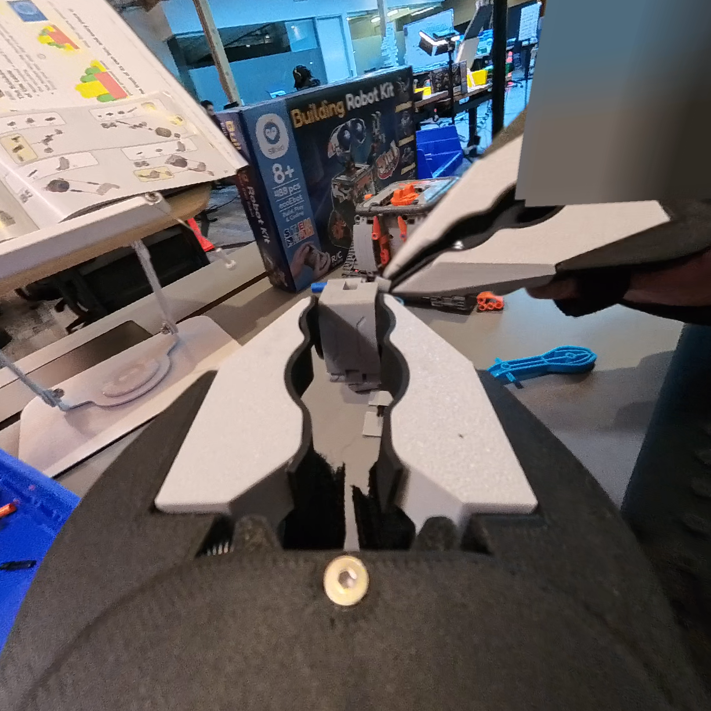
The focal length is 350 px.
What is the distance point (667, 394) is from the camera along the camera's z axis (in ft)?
0.78

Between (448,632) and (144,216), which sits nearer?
(448,632)

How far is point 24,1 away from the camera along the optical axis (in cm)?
33.8

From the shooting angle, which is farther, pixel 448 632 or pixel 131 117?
pixel 131 117

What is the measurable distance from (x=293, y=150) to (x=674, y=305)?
397 mm

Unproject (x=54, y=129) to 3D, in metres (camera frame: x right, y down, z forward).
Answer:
(-0.272, -0.205, 0.301)

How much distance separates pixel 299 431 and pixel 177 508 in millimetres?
26

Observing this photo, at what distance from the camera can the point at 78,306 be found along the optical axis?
4.471ft

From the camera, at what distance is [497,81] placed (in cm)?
132.8

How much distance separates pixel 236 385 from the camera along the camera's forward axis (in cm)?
8.9

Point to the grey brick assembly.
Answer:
[350,335]

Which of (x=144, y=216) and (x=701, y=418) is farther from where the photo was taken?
(x=144, y=216)

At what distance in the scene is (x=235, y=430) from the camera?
7.7cm

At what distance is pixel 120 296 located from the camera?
1.33 metres

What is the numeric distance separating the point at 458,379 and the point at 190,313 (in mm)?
508

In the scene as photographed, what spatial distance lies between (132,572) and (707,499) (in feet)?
0.81

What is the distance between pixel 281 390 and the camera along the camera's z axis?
8.7 centimetres

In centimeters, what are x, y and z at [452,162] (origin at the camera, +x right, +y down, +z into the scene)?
(19.7, -39.8, 70.5)
